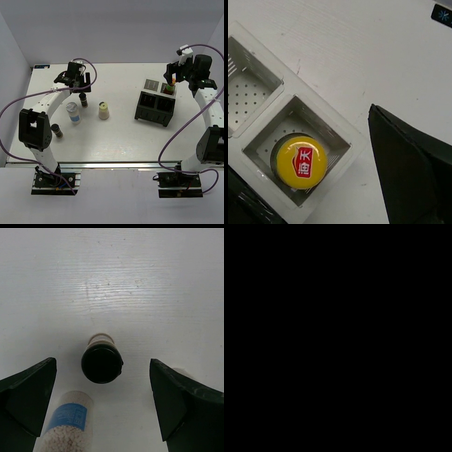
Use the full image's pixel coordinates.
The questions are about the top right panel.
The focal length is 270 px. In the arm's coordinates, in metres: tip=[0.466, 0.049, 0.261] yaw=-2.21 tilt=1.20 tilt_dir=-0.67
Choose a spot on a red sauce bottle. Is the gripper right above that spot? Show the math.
Red sauce bottle: at (299, 162)
Where the gripper would land: (287, 146)
Error right in the image ≈ 0.004 m
Error up in the image ≈ -0.026 m
Image right, in the arm's axes = (cos(yaw), sin(yaw)) = (cos(-2.21), sin(-2.21)) = (-0.597, -0.803)
Image up, in the arm's axes = (-sin(yaw), cos(yaw)) = (0.803, -0.597)
Move = error right × image right + error up × image up = 0.004 × (-0.597, -0.803) + (-0.026) × (0.803, -0.597) = (-0.023, 0.012) m
New position = tip + move = (0.466, 0.049) + (-0.023, 0.012) = (0.443, 0.061) m
Length of the move = √((-0.023)² + 0.012²) = 0.026 m
Lined up (within 0.02 m)? 0.026 ≥ 0.02, so no
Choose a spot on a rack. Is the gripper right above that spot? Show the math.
Rack: at (235, 39)
Where the gripper would land: (287, 146)
Error right in the image ≈ -0.060 m
Error up in the image ≈ 0.097 m
Image right, in the arm's axes = (cos(yaw), sin(yaw)) = (cos(-2.21), sin(-2.21)) = (-0.597, -0.803)
Image up, in the arm's axes = (-sin(yaw), cos(yaw)) = (0.803, -0.597)
Move = error right × image right + error up × image up = -0.060 × (-0.597, -0.803) + 0.097 × (0.803, -0.597) = (0.114, -0.010) m
New position = tip + move = (0.466, 0.049) + (0.114, -0.010) = (0.580, 0.039) m
Length of the move = √(0.114² + (-0.010)²) = 0.114 m
Lined up (within 0.02 m)? 0.114 ≥ 0.02, so no
